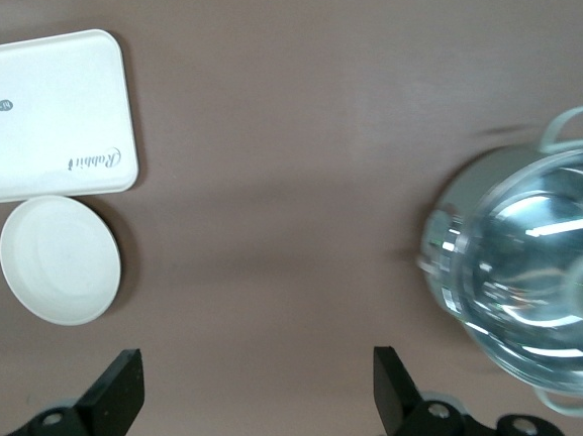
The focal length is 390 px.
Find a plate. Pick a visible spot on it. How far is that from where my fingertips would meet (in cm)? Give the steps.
Where the fingertips would meet: pixel (258, 354), depth ≈ 16.4 cm
Plate: pixel (58, 250), depth ≈ 59.6 cm
Ahead = object depth − fingertip depth = 59.6 − 16.4 = 43.2 cm
Right of the fingertips ≈ -33.6 cm
Down from the fingertips ≈ -0.1 cm
Straight-line distance = √(ahead² + right² + down²) = √(43.2² + (-33.6)² + (-0.1)²) = 54.7 cm
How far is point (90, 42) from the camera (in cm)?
53.0
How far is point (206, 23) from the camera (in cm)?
50.4
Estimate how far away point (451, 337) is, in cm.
52.1
